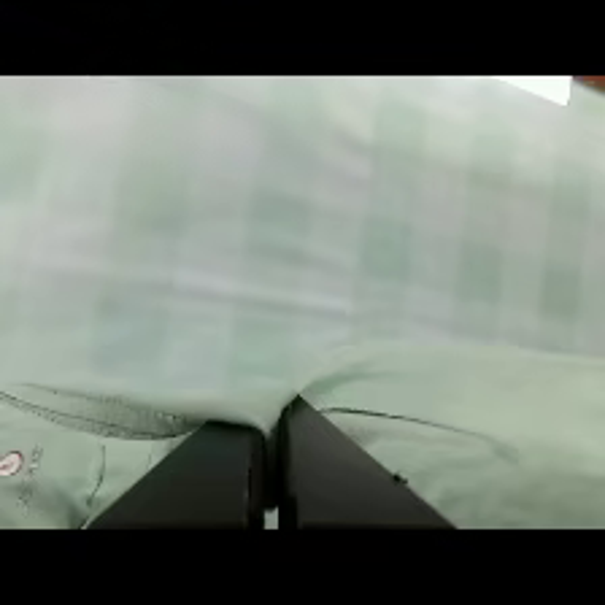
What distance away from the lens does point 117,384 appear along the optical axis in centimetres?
34.5

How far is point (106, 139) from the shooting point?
0.34 meters

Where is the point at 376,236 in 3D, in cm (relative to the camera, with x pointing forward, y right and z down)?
(41.4, 6.1, -4.9)

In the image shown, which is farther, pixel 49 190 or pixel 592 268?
pixel 592 268

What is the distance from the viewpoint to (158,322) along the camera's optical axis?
0.35 m

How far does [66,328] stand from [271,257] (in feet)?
0.40

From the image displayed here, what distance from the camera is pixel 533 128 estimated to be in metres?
0.47

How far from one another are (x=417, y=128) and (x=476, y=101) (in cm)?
5.5

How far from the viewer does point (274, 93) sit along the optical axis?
0.38 m

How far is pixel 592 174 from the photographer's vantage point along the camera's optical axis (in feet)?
1.63

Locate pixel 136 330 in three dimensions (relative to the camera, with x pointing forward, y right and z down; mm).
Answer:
(348, -78, 10)

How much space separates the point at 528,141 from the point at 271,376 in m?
0.26

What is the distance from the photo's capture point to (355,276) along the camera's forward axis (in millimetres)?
406

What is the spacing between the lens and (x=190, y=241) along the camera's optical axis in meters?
0.36

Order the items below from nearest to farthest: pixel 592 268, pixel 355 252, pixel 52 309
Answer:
1. pixel 52 309
2. pixel 355 252
3. pixel 592 268

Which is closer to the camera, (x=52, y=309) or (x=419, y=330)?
(x=52, y=309)

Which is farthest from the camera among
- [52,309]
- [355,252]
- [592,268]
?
[592,268]

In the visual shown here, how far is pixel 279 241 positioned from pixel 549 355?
22.2 centimetres

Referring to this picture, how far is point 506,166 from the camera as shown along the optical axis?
1.509ft

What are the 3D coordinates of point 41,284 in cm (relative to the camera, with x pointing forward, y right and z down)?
(33.0, -12.2, -1.4)

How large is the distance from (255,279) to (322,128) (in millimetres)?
104

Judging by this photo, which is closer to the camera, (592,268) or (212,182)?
(212,182)

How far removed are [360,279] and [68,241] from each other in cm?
17.6
